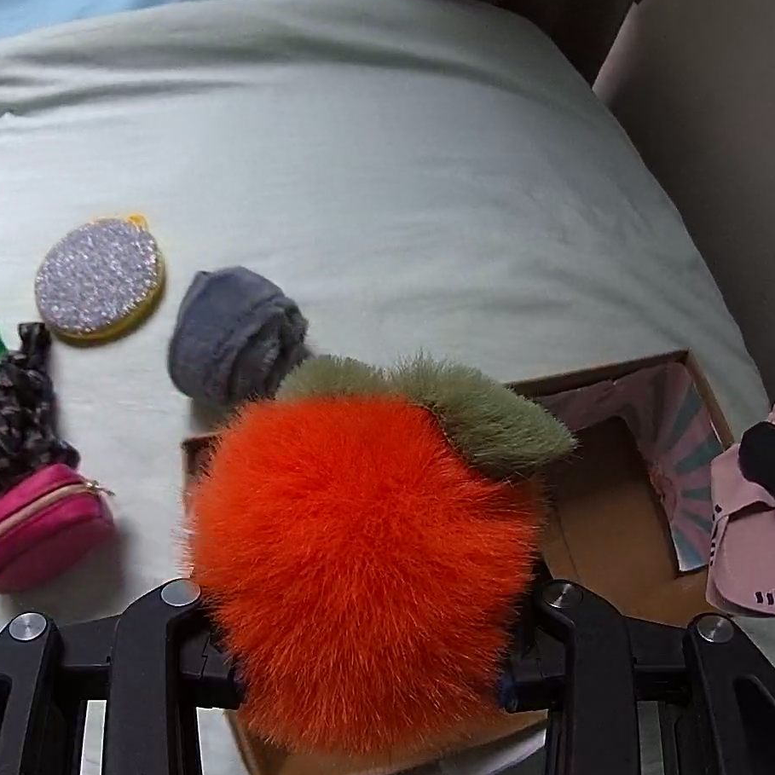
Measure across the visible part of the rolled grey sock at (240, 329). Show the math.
True size ~ 9.3 cm
Edges: (172, 382), (286, 295)
Size in pixels = sqrt((286 - 172)**2 + (382 - 295)**2) = 143 px
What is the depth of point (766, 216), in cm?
55.7
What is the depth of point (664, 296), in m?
0.432
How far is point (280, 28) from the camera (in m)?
0.505
